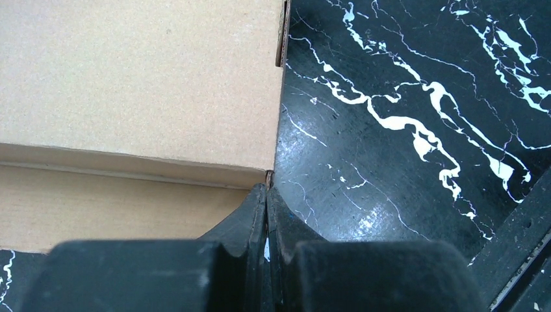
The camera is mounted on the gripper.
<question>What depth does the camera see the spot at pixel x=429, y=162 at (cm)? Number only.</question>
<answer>21.3</answer>
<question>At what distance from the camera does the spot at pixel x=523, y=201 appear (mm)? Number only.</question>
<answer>208</answer>
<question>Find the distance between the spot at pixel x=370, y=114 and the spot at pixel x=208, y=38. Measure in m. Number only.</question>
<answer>0.134</answer>
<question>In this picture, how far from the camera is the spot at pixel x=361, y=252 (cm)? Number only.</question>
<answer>3.3</answer>
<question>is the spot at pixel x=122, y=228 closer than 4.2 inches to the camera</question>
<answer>No</answer>
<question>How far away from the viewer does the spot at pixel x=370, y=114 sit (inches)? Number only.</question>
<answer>8.7</answer>
